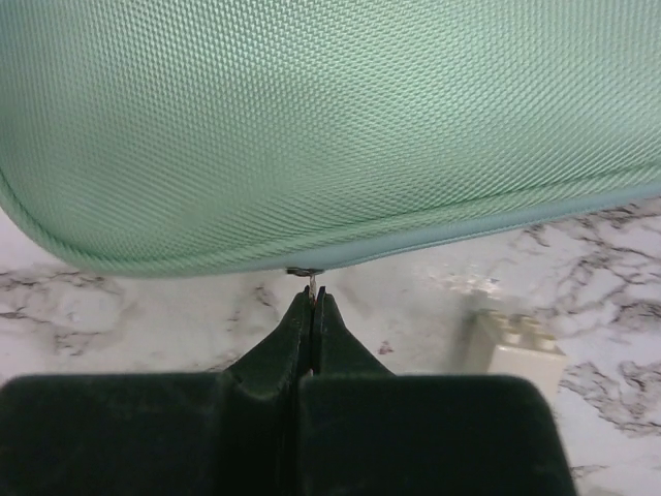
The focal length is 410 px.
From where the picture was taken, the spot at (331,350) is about 9 cm away.
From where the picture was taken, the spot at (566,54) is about 11 cm away.
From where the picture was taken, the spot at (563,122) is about 11 cm away.
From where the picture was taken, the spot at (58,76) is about 11 cm away.
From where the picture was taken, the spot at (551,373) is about 18 cm away.
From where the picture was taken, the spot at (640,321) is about 20 cm away.
